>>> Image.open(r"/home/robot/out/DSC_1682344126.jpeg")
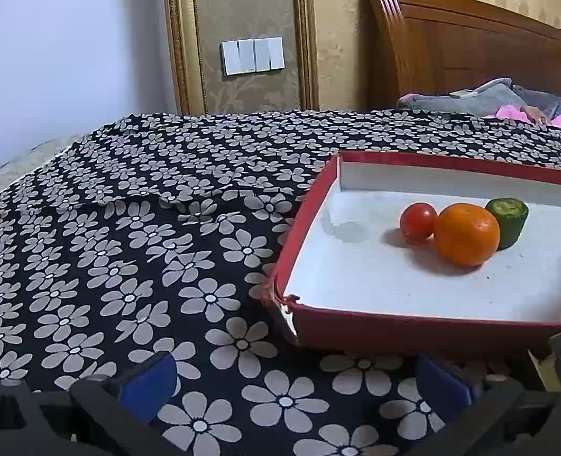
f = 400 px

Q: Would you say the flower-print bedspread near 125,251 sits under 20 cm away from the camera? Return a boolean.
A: false
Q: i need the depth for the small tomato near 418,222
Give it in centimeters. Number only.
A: 25.3
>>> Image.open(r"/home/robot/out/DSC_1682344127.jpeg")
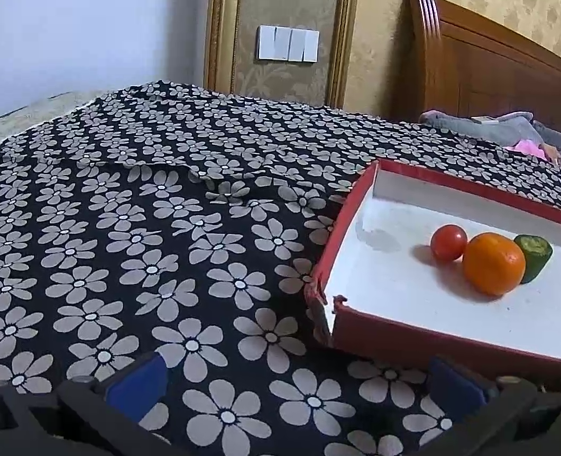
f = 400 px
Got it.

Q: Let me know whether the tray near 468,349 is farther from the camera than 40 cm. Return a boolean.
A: false
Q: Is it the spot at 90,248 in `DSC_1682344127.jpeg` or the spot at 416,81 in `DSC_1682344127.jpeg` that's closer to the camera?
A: spot at 90,248 in `DSC_1682344127.jpeg`
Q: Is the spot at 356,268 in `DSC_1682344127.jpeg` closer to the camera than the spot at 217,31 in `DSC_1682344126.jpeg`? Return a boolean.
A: true
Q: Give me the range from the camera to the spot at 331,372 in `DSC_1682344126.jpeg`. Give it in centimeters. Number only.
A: 17.6
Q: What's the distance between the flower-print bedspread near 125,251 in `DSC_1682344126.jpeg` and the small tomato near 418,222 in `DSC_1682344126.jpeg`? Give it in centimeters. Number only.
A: 21.5
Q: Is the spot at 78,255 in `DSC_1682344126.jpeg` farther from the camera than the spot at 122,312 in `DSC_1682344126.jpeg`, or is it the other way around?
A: spot at 78,255 in `DSC_1682344126.jpeg`
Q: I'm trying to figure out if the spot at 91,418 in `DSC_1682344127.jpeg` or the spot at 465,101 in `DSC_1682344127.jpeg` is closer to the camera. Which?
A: spot at 91,418 in `DSC_1682344127.jpeg`
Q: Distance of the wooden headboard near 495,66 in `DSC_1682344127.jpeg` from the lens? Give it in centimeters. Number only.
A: 127.2
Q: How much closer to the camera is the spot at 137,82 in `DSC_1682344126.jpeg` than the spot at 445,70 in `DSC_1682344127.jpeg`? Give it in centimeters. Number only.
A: 22.0
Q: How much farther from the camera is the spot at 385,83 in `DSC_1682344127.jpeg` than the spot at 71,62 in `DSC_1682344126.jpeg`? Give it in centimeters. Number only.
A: 38.6
